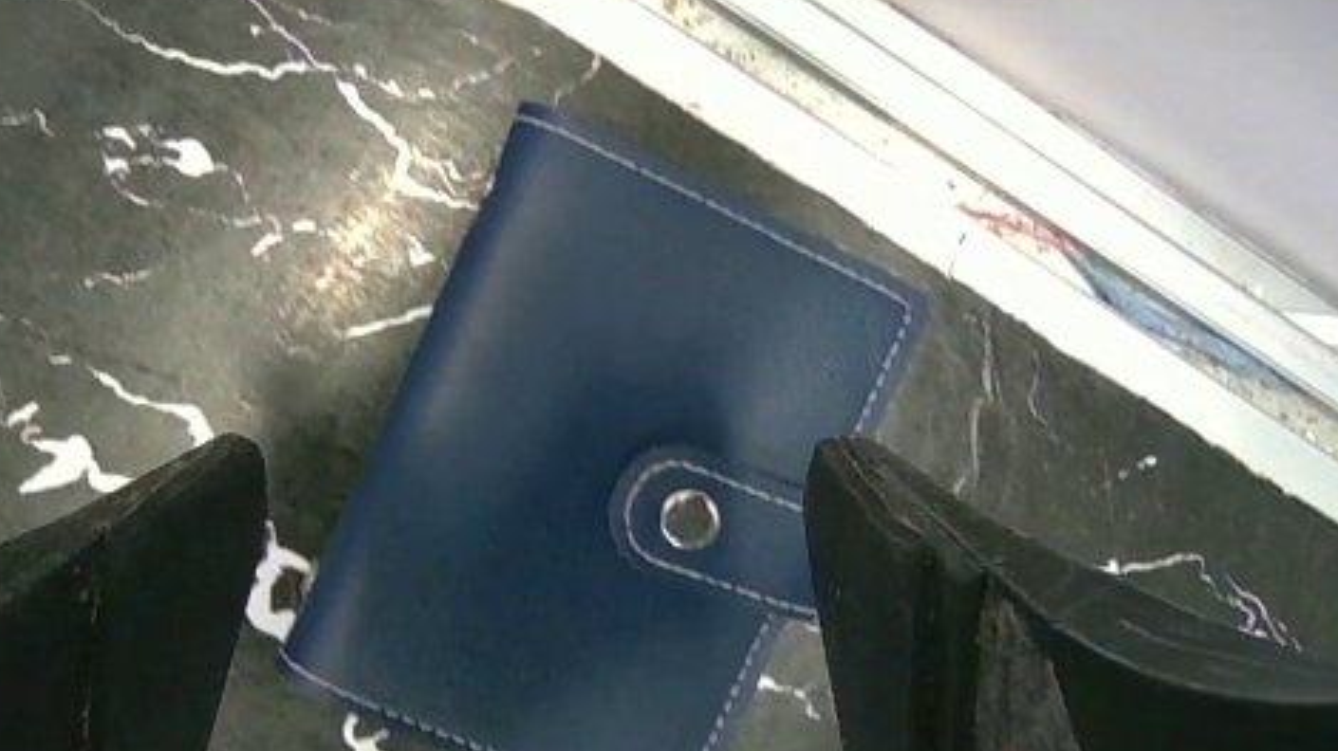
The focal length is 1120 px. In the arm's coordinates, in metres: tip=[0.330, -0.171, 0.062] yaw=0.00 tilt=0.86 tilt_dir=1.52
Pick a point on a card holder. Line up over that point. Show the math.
Card holder: at (607, 493)
Where the gripper would land: (524, 429)
Gap right in the picture ≈ 0.014 m
Gap up in the picture ≈ -0.010 m
Picture right, in the arm's axes = (cos(yaw), sin(yaw)) = (cos(0.00), sin(0.00)) = (1.000, 0.000)
Picture up, in the arm's axes = (-sin(yaw), cos(yaw)) = (0.000, 1.000)
Move = gap right × picture right + gap up × picture up = 0.014 × (1.000, 0.000) + (-0.010) × (0.000, 1.000) = (0.014, -0.010) m
New position = tip + move = (0.330, -0.171) + (0.014, -0.010) = (0.344, -0.181) m
Distance to move = √(0.014² + (-0.010)²) = 0.017 m
Already lined up (within 0.02 m)? 0.017 < 0.02, so yes
